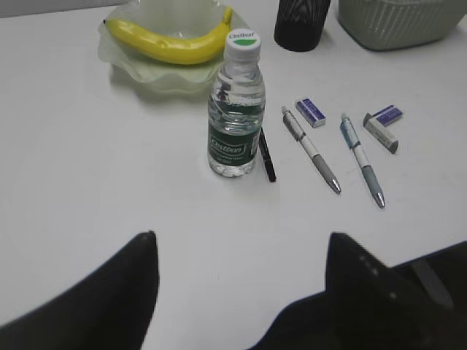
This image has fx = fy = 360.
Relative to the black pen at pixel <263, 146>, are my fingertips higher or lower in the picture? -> Lower.
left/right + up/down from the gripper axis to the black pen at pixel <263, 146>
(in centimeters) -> 3.3 cm right, then 6.6 cm down.
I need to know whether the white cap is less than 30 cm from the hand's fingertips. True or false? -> True.
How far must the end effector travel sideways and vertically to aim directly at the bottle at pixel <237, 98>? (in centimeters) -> 0.1 cm left, then 1.1 cm up.
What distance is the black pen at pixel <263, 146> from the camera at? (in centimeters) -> 44.6 cm.
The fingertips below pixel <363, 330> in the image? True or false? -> False.
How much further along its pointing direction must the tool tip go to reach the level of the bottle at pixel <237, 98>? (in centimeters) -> 23.3 cm.
